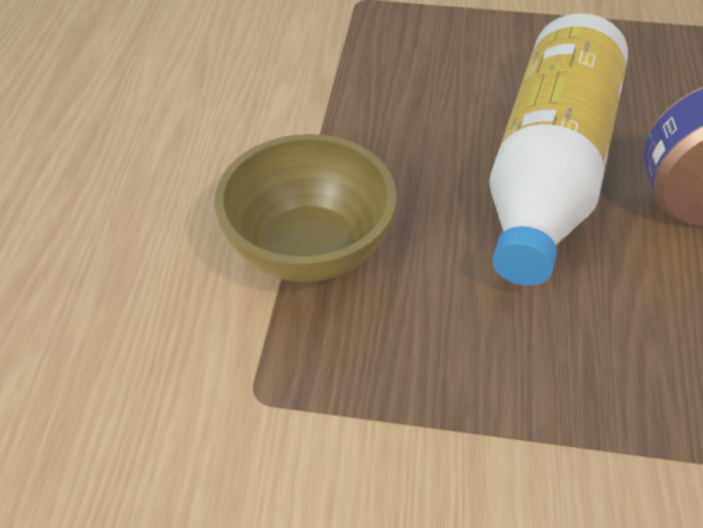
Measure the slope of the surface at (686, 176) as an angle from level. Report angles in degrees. about 90°
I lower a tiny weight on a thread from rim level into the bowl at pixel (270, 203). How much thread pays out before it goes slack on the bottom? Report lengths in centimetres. about 3.5 cm
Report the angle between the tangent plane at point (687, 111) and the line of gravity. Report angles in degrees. about 43°
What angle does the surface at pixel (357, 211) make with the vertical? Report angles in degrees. about 41°
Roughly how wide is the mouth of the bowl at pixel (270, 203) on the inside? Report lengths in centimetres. about 8.6 cm
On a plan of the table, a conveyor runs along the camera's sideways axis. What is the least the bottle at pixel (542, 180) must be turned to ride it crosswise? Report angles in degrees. about 20°
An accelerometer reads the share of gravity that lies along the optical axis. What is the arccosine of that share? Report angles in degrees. about 40°
